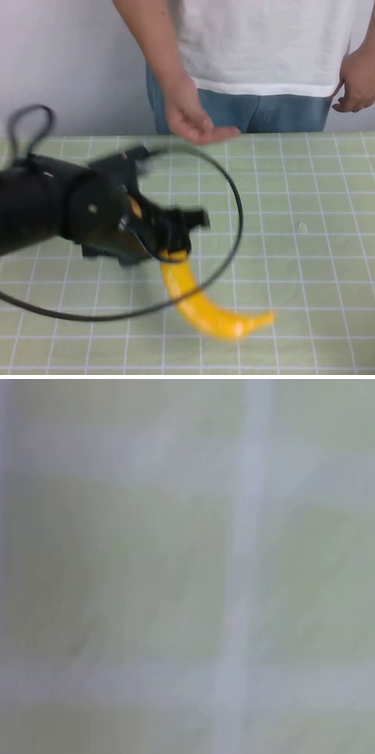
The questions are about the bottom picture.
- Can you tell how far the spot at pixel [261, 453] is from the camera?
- It's roughly 21.7 cm from the lens.
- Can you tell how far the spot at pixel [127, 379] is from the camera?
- It's roughly 20.9 cm from the lens.
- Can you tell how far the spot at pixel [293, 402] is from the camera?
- It's roughly 21.9 cm from the lens.
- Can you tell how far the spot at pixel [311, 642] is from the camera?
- It's roughly 22.1 cm from the lens.
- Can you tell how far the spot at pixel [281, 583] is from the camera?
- It's roughly 21.9 cm from the lens.
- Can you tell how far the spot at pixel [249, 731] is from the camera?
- It's roughly 21.7 cm from the lens.
